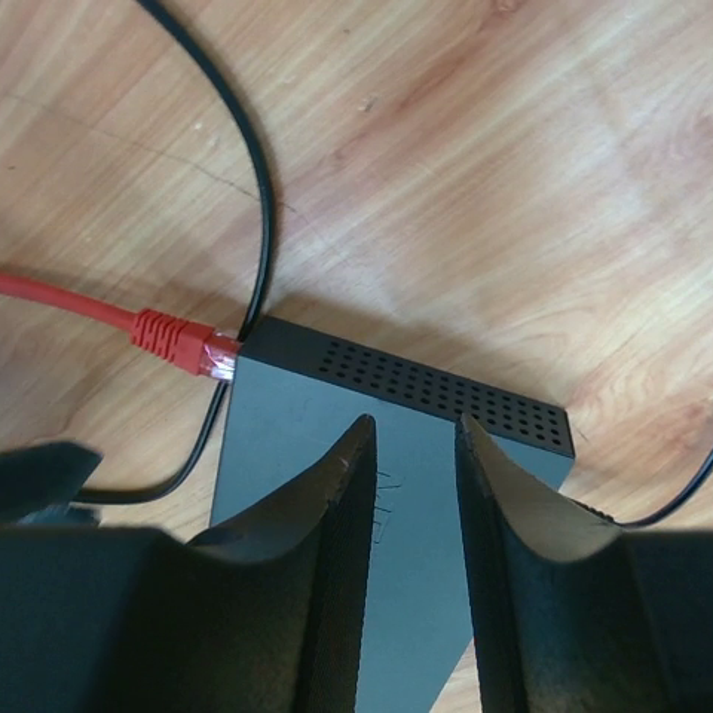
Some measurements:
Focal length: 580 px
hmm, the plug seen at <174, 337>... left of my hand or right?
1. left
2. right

1

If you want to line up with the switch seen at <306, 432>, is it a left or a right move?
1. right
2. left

2

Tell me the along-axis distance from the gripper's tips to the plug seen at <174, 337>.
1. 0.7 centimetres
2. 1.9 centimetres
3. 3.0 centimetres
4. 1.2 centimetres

3

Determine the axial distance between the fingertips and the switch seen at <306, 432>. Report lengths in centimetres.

0.9 centimetres

